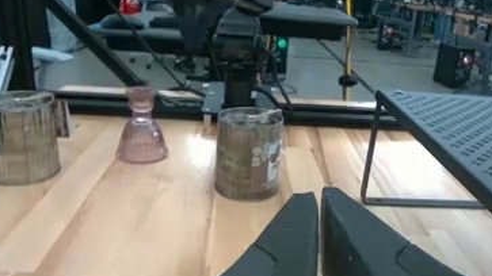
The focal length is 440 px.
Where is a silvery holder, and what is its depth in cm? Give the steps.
Position in the image: (250, 153)
Endpoints: (246, 200), (251, 107)
Size in pixels = √((251 − 246)² + (200 − 107)²) = 93 px
Physical size ≈ 10.7 cm
Distance from the camera = focal length × physical size ÷ size in pixels = 440 × 10.7 ÷ 93 = 50.6 cm
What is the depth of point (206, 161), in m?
0.589
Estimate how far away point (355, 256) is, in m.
0.074
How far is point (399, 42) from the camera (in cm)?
437.5
